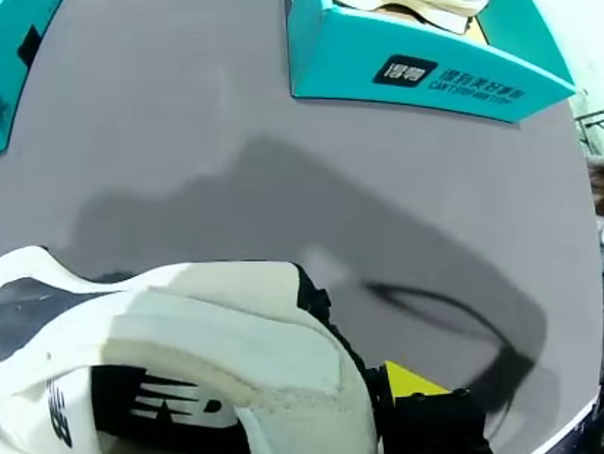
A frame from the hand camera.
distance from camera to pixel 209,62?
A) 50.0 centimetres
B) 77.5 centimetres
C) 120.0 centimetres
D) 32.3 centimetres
D) 32.3 centimetres
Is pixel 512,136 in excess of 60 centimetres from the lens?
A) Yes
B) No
B) No
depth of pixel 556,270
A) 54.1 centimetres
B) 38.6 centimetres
B) 38.6 centimetres
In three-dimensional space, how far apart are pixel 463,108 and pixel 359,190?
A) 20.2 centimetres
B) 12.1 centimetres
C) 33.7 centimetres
A) 20.2 centimetres
